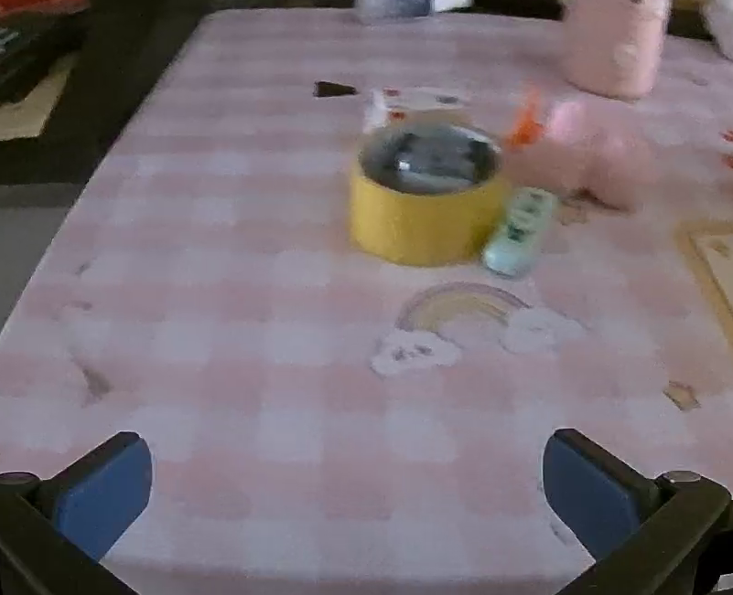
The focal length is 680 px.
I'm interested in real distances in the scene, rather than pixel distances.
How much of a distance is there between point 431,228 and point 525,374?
0.088m

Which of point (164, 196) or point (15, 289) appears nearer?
point (164, 196)

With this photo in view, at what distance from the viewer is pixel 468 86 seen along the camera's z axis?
52.3 centimetres

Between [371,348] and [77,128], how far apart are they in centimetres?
29.0

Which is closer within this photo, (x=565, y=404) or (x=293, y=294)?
(x=565, y=404)

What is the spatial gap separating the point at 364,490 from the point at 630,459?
11.0 centimetres

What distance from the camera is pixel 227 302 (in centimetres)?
33.1

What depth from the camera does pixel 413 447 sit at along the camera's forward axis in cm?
27.0

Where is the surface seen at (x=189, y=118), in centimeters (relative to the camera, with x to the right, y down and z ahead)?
(-12.9, -13.1, 47.7)

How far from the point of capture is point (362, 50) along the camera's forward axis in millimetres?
575

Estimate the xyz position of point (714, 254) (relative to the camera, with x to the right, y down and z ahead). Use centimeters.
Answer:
(20.6, -2.4, 36.8)

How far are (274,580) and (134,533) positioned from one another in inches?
2.22

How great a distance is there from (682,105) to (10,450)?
54.5cm

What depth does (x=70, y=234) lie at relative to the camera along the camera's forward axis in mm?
371

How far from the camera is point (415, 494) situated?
25.3cm

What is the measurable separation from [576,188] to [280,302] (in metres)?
0.191

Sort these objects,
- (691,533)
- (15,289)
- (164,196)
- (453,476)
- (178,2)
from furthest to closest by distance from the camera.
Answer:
1. (15,289)
2. (178,2)
3. (164,196)
4. (453,476)
5. (691,533)

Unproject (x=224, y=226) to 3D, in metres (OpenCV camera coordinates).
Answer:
(-0.079, -0.040, 0.377)

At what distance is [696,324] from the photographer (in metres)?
0.323

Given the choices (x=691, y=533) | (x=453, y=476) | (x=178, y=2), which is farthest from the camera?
(x=178, y=2)

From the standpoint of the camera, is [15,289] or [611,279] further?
[15,289]

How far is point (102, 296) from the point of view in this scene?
13.03 inches

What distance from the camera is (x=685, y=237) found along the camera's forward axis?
0.379 meters
